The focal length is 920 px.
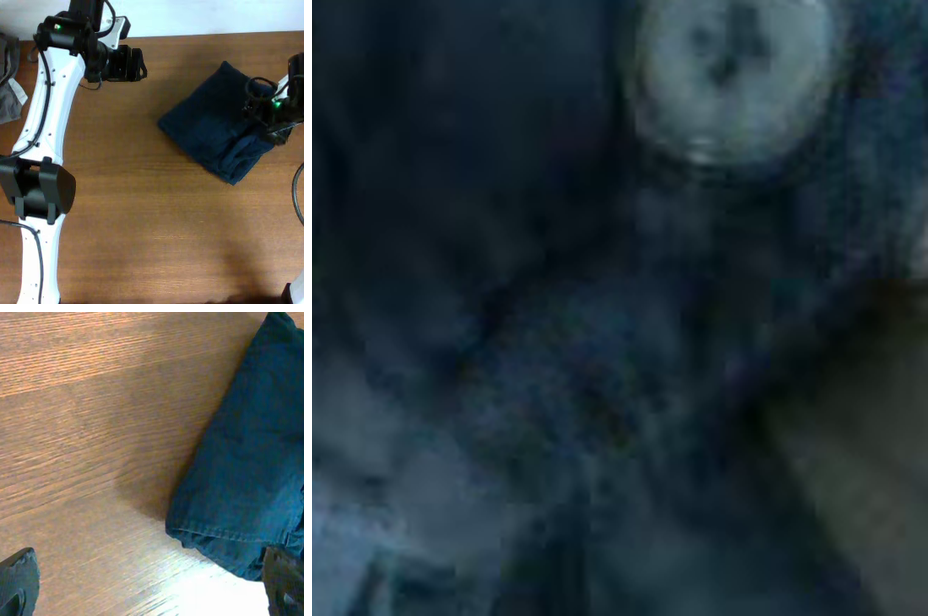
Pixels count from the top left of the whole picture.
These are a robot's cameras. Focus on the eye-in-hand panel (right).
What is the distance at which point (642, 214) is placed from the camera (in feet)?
0.449

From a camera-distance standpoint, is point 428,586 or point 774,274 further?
point 428,586

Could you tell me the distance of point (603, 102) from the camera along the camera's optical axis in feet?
0.435

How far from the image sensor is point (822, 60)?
0.400ft

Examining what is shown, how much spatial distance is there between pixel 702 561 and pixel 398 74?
0.294 ft

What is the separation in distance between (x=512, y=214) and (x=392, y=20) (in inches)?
1.46

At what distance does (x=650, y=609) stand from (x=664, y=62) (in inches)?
3.28

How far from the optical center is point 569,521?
14.8 centimetres

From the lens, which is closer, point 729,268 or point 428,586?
point 729,268

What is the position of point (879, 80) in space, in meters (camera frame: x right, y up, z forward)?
(0.033, 0.030, 0.127)

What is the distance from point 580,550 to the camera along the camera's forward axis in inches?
5.89

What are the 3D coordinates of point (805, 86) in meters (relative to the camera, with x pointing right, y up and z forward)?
(0.024, 0.029, 0.124)

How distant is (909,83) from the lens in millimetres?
121

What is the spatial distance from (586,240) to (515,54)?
0.030 metres

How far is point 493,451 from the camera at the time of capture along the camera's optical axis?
14.8cm

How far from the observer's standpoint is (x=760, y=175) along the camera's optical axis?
0.428 feet

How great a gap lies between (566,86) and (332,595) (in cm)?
10.6

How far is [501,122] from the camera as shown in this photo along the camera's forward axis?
142mm

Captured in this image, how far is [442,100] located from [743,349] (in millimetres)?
61

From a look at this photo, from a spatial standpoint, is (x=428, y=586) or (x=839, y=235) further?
(x=428, y=586)

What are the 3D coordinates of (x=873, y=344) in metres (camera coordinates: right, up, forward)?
(0.033, -0.005, 0.133)
